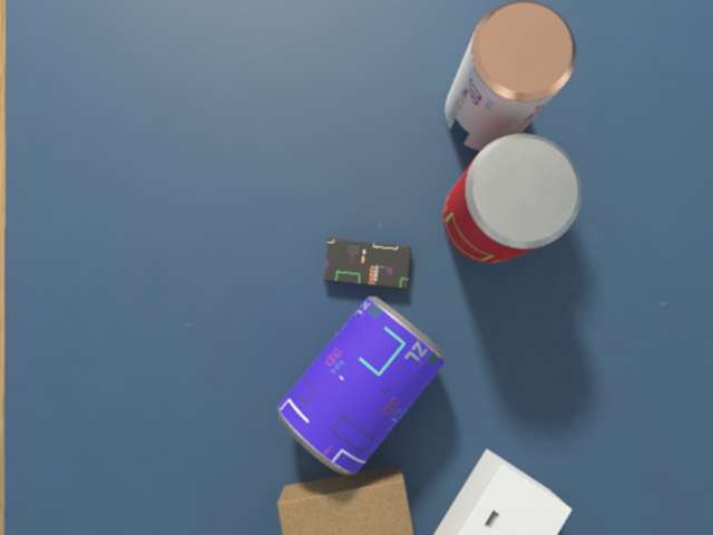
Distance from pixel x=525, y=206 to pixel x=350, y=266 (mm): 151
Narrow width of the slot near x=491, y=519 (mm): 6
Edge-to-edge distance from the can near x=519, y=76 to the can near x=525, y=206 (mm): 17
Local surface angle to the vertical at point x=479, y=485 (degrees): 0
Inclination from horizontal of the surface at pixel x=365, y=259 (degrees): 0
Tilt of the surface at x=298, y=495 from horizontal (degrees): 89
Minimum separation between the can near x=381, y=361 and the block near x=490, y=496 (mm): 73
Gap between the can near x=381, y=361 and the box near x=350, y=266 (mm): 15
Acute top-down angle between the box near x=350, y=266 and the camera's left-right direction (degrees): 6
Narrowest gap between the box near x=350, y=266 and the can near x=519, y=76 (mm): 94
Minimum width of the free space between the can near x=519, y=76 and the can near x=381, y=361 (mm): 144
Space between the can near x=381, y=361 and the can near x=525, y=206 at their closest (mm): 72
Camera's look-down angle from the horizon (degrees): 85
